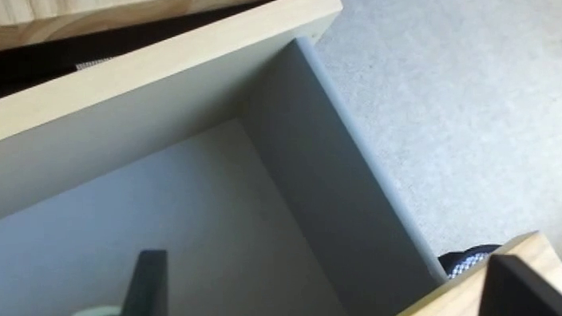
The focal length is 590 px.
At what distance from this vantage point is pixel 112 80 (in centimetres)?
38.5

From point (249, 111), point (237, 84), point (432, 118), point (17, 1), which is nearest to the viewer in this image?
point (17, 1)

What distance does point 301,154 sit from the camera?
0.549 meters

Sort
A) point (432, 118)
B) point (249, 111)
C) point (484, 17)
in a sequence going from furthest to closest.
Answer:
point (484, 17) > point (432, 118) > point (249, 111)

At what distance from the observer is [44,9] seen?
0.374 meters

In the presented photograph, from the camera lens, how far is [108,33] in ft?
1.457

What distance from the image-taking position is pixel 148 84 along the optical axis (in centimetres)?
39.8

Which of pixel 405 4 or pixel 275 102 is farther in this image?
pixel 405 4

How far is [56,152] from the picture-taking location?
0.418 m

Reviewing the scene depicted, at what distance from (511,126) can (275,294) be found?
3.586 feet

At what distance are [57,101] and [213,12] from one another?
15.6 centimetres

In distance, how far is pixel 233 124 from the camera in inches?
24.29

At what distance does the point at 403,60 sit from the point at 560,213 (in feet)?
1.716

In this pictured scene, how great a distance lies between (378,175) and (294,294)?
0.569 ft

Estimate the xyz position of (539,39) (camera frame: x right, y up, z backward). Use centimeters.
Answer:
(65.1, 29.7, -162.0)

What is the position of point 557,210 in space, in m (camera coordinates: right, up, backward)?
(0.649, -0.128, -1.469)

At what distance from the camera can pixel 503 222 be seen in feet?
4.571

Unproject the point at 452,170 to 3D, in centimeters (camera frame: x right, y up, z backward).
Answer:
(38.3, -3.1, -138.3)

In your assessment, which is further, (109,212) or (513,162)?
(513,162)

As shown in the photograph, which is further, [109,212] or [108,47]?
[109,212]

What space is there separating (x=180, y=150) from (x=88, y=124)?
0.187m

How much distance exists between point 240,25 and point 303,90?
9.3 centimetres

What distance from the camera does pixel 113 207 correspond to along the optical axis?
0.542m
